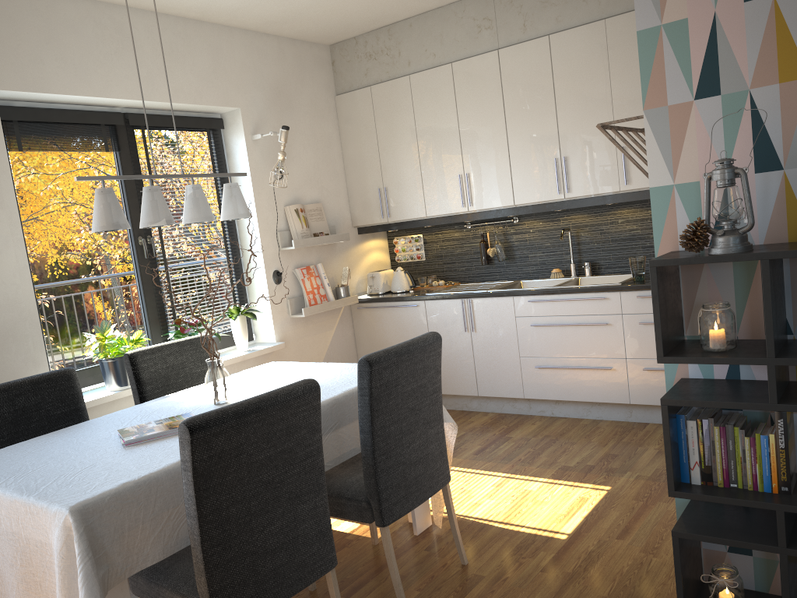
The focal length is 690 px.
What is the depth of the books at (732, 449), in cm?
201.4
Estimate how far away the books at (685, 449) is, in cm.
208.8
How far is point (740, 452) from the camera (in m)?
1.994
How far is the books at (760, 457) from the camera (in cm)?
196.3
